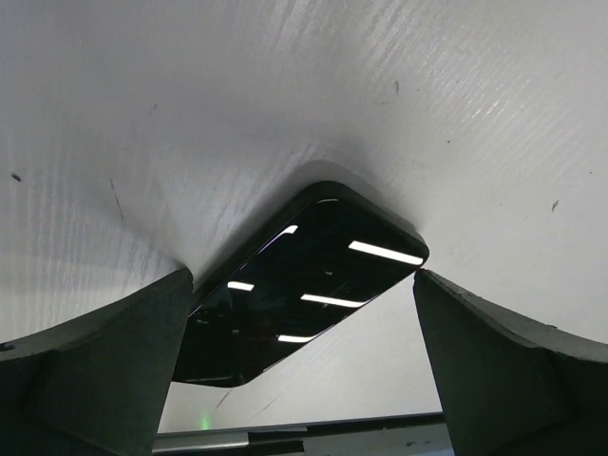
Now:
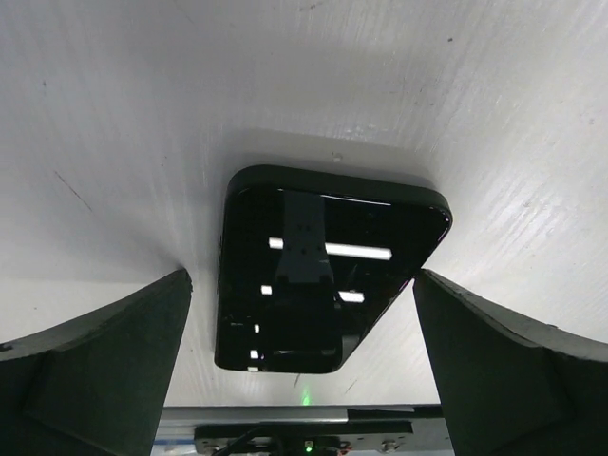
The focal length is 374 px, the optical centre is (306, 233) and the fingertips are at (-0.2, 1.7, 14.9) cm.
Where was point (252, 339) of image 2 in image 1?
[210, 342]
